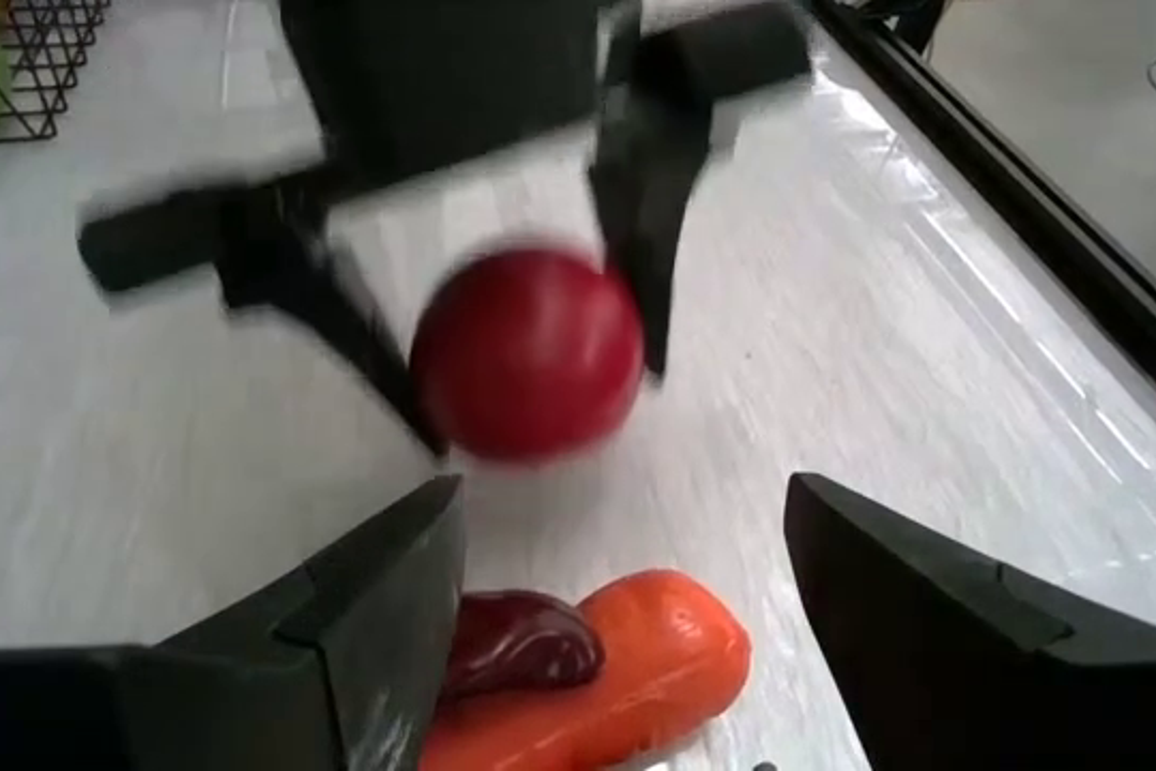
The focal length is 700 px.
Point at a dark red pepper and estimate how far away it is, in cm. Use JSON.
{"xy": [527, 645], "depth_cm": 15.9}
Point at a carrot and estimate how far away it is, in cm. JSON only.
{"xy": [675, 641], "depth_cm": 17.5}
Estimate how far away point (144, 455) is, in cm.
24.2
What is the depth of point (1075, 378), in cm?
28.9
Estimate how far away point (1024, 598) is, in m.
0.07
